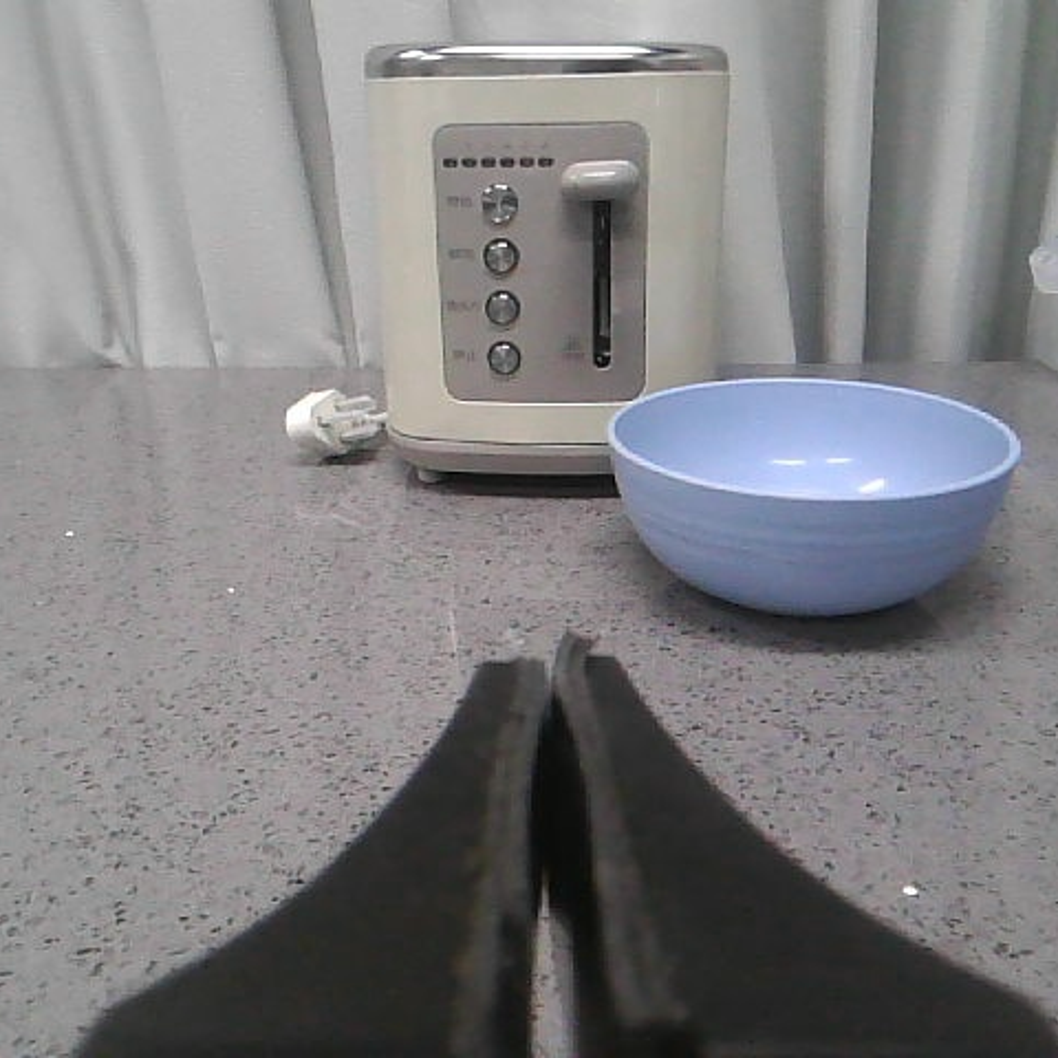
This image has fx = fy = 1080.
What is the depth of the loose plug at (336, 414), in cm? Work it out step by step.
True size ≈ 3.1 cm
Opposite edges: (336, 391), (336, 455)
Size in the image = 455 - 391 = 64 px
Distance from the camera = focal length · true size / size in the image = 1080 · 3.1 / 64 = 52.3 cm
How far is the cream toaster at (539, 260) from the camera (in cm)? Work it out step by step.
True size ≈ 13.7 cm
Opposite edges: (379, 262), (719, 259)
Size in the image = √((719 - 379)² + (262 - 259)²) = 340 px
Distance from the camera = focal length · true size / size in the image = 1080 · 13.7 / 340 = 43.5 cm
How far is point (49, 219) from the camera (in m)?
0.68
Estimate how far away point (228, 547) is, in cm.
41.7
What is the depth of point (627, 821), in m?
0.08
